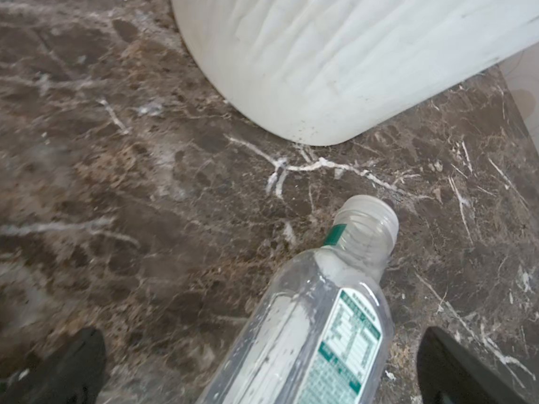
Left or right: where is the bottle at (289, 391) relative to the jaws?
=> The bottle at (289, 391) is positioned to the gripper's right.
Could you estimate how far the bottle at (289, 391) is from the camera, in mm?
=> Looking through the camera, the bottle at (289, 391) is about 125 millimeters away.
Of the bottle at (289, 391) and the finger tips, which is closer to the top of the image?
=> The finger tips are nearer the top of the image than the bottle at (289, 391).
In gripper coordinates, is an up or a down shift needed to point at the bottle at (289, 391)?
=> In the gripper frame, pointing straight at the bottle at (289, 391) requires the gripper to move down.
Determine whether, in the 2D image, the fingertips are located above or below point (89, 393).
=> The fingertips appear above point (89, 393) in the 2D image.
